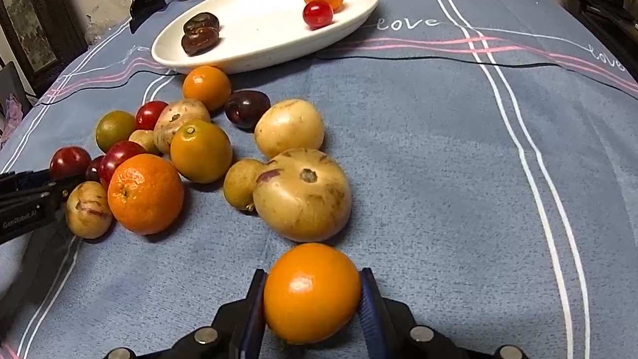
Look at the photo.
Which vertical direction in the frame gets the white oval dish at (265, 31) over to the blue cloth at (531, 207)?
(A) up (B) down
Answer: B
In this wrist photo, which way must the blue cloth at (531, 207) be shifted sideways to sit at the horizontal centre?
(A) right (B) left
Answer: B
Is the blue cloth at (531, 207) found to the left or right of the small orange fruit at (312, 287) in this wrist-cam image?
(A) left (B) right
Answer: B
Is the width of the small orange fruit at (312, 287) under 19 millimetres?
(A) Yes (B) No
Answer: B
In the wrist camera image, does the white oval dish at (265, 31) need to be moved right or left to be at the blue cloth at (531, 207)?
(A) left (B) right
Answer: B
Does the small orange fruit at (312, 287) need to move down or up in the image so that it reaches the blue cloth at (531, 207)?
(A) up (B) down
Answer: A
